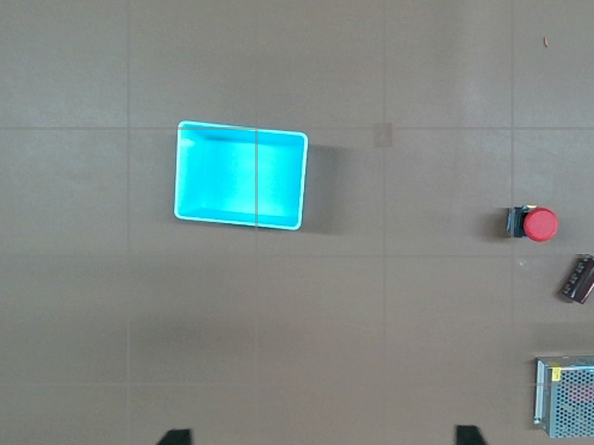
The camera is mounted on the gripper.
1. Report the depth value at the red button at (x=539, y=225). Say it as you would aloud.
five hundred twenty-three millimetres
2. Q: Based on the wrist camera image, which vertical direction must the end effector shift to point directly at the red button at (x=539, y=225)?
up
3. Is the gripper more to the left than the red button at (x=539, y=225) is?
yes
